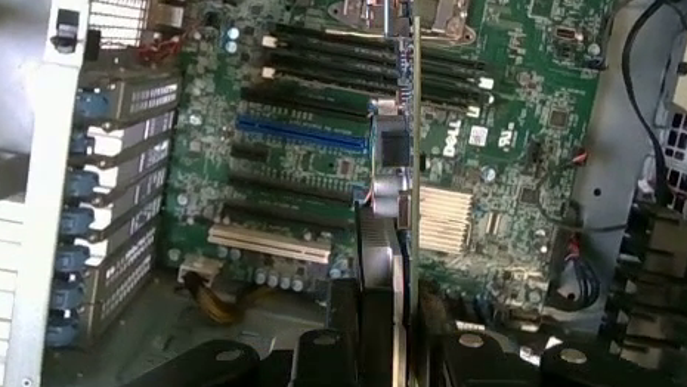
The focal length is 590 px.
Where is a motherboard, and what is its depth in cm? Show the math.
Position in the image: (285, 61)
Endpoints: (181, 37), (592, 106)
Size in the image = sqrt((592 - 181)**2 + (106 - 37)**2) = 417 px
Physical size ~ 28.9 cm
Distance from the camera = focal length * physical size / size in the image = 590 * 28.9 / 417 = 40.9 cm
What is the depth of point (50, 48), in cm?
25.5
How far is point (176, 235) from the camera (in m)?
0.418
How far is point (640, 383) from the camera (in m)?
0.097
